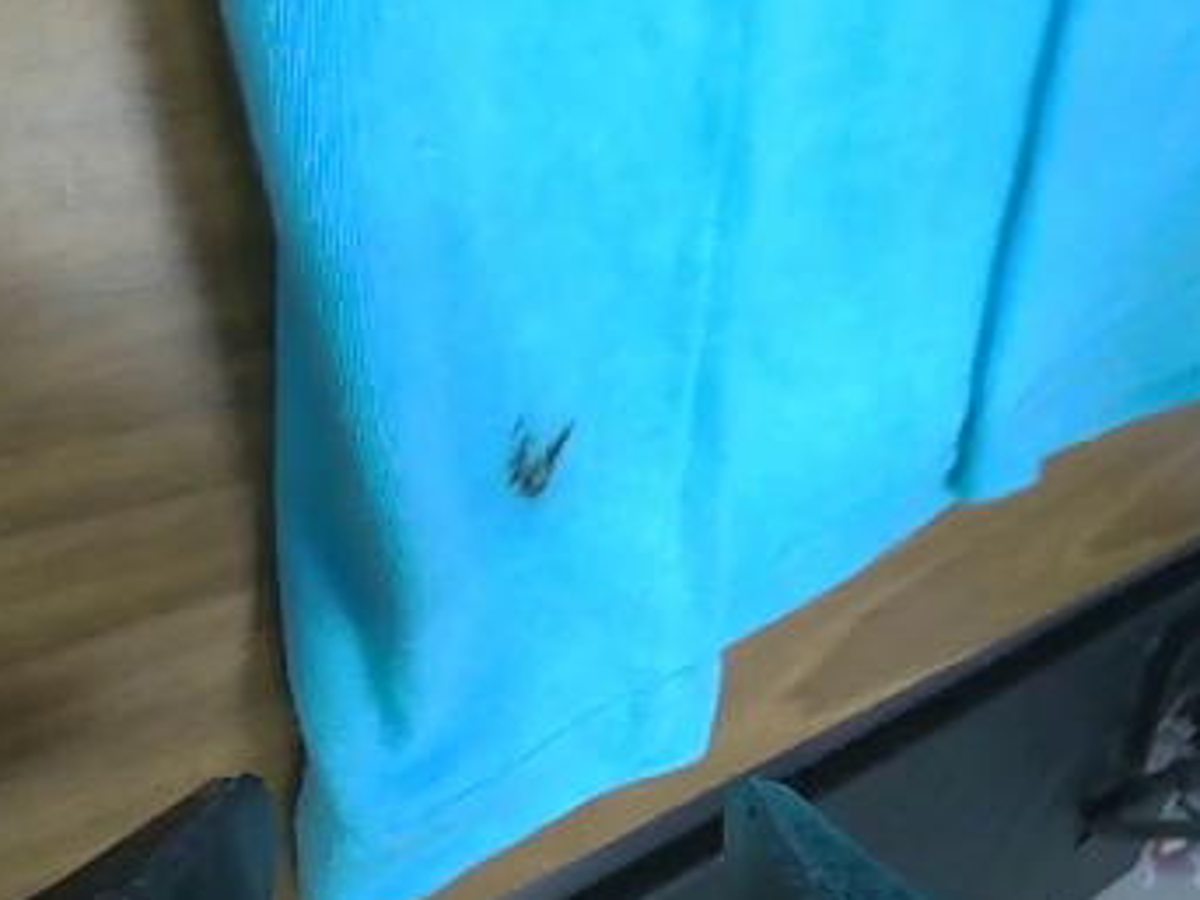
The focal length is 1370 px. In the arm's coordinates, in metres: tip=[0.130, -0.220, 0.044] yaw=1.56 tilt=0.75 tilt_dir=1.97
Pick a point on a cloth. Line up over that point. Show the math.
Cloth: at (662, 110)
Going straight down, the gripper lands at: (338, 677)
Error right in the picture ≈ 0.054 m
Error up in the picture ≈ 0.059 m
Picture right, in the arm's axes = (cos(yaw), sin(yaw)) = (cos(1.56), sin(1.56)) = (0.011, 1.000)
Picture up, in the arm's axes = (-sin(yaw), cos(yaw)) = (-1.000, 0.011)
Move = error right * picture right + error up * picture up = 0.054 * (0.011, 1.000) + 0.059 * (-1.000, 0.011) = (-0.058, 0.055) m
New position = tip + move = (0.130, -0.220) + (-0.058, 0.055) = (0.072, -0.165) m
Distance to move = sqrt((-0.058)^2 + 0.055^2) = 0.080 m
Lined up to begin with (within 0.02 m)? 0.080 >= 0.02, so no
